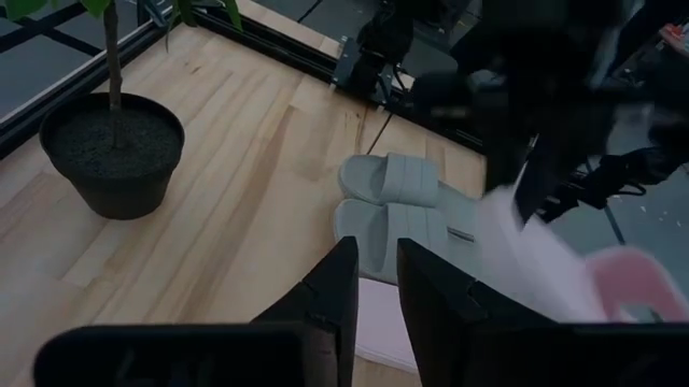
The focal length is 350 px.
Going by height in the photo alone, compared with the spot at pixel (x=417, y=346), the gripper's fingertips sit higher.
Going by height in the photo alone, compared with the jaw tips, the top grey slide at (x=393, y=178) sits higher.
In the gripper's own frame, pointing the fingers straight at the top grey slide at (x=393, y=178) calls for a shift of 50mm to the right and 80mm down.
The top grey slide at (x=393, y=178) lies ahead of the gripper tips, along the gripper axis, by 348mm.
